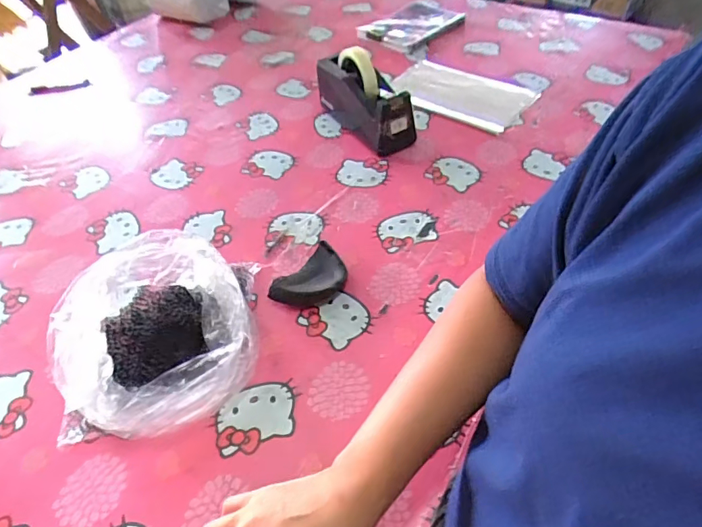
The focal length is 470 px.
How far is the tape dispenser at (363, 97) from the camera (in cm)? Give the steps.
Endpoints: (322, 58), (409, 147)
True size ≈ 21.1 cm
Size in the image = sqrt((409 - 322)^2 + (147 - 58)^2) = 124 px
Distance = focal length * true size / size in the image = 470 * 21.1 / 124 = 80.0 cm
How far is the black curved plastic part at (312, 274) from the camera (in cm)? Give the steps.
Endpoints: (274, 301), (335, 251)
True size ≈ 10.0 cm
Size in the image = sqrt((335 - 274)^2 + (301 - 251)^2) = 79 px
Distance = focal length * true size / size in the image = 470 * 10.0 / 79 = 59.5 cm
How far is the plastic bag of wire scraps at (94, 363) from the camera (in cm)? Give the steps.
Endpoints: (46, 335), (256, 335)
True size ≈ 22.7 cm
Size in the image = 256 - 46 = 210 px
Distance = focal length * true size / size in the image = 470 * 22.7 / 210 = 50.8 cm
